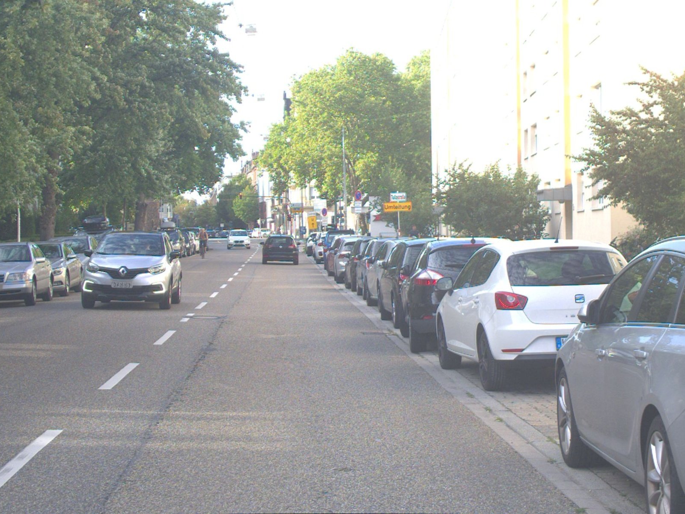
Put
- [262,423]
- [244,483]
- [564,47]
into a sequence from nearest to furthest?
1. [244,483]
2. [262,423]
3. [564,47]

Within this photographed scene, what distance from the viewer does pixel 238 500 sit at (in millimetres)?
8482

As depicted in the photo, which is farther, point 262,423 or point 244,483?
point 262,423

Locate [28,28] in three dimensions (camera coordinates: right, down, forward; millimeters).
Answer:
(-8825, -6384, 41118)

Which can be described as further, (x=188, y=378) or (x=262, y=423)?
(x=188, y=378)

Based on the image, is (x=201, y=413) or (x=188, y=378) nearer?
(x=201, y=413)

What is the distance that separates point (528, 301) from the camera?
13832 mm

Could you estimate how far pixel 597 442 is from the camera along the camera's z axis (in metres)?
9.18

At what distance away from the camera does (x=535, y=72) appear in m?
71.1

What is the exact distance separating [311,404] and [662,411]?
697 cm

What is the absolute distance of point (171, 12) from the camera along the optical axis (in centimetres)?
6688

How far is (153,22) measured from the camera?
221ft

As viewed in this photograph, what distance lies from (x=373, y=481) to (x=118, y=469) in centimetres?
169

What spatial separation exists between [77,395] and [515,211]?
46.1m

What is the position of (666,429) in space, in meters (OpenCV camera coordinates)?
(1.45, 0.77, 6.61)

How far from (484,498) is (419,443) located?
7.27ft

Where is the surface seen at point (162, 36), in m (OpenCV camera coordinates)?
(-8.87, -10.78, 72.08)

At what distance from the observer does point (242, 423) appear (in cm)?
1177

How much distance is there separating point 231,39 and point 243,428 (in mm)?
59967

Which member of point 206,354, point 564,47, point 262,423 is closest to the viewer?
point 262,423

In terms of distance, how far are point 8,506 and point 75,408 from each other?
445 cm

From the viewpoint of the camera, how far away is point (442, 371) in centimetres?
1665

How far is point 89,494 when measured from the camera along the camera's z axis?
862cm
